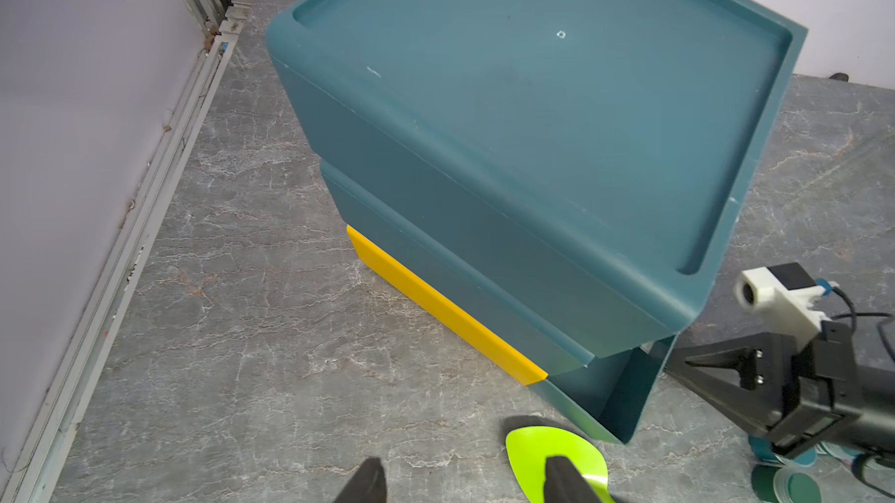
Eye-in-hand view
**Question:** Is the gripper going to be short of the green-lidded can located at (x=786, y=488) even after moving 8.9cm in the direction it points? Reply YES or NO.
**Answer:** YES

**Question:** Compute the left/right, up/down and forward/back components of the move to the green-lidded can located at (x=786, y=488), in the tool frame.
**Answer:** You'd move 11.0in right, 7.3in down and 4.6in forward.

